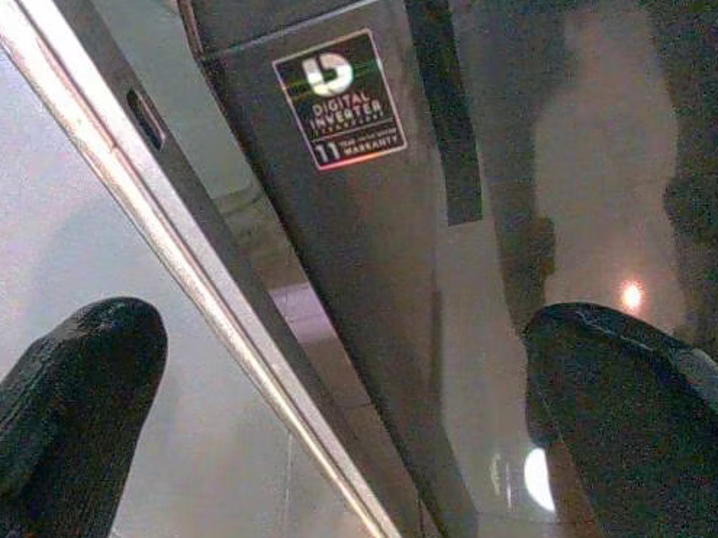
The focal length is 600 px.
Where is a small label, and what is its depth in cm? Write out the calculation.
Location: (334, 86)
Opposite edges: (320, 45), (360, 160)
Span in the image = √((360 - 320)² + (160 - 45)²) = 122 px
Actual span ≈ 6.2 cm
Distance = focal length · actual span / span in the image = 600 · 6.2 / 122 = 30.5 cm
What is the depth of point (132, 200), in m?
0.275
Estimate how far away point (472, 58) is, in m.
0.261
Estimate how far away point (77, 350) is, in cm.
7.6
